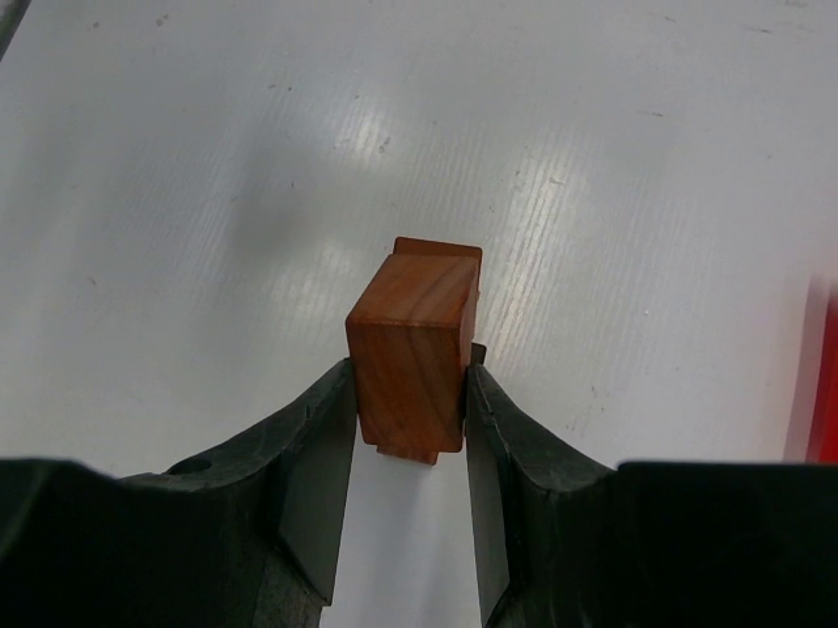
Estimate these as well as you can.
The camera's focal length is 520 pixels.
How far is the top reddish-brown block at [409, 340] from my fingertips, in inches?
0.9 inches
